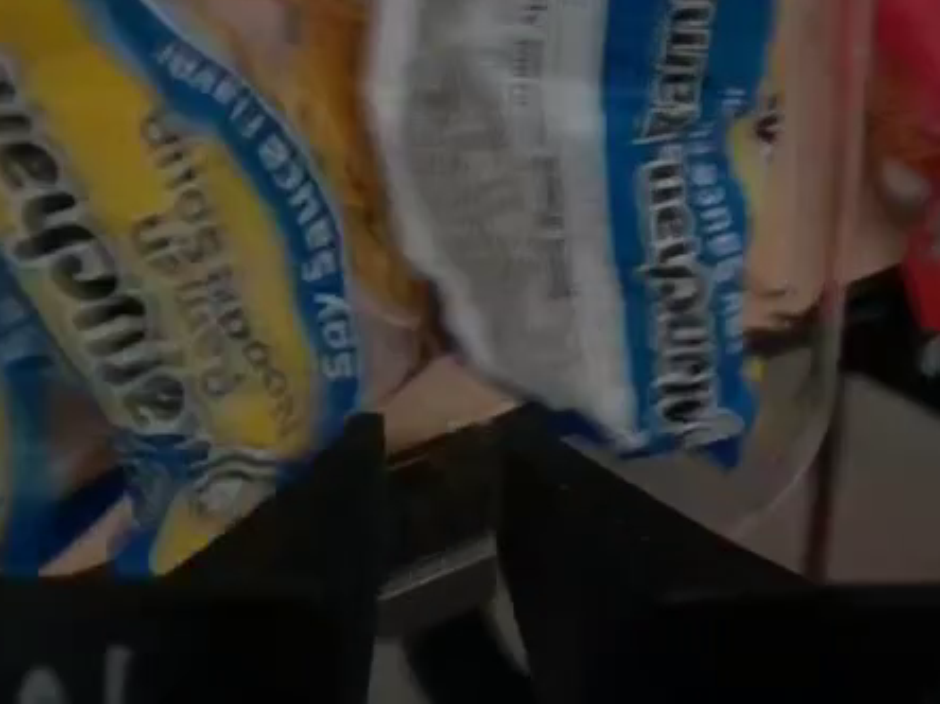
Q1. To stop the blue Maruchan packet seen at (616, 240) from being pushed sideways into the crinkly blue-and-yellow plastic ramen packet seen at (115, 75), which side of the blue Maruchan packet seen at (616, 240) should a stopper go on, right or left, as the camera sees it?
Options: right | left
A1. left

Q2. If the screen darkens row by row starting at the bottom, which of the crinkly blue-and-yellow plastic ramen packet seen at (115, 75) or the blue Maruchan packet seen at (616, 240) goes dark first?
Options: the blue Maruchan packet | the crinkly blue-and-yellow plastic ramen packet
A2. the blue Maruchan packet

